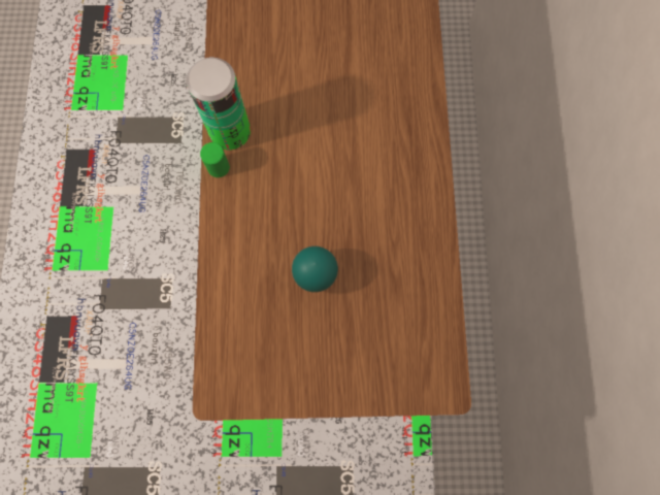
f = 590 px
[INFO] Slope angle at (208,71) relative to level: 0 deg
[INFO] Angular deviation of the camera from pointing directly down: 15 deg
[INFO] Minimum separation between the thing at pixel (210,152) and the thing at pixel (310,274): 14.4 centimeters
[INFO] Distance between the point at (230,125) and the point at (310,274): 20.0 centimeters
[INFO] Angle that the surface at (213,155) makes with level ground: 1 deg
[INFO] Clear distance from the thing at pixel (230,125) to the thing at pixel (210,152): 0.9 centimeters
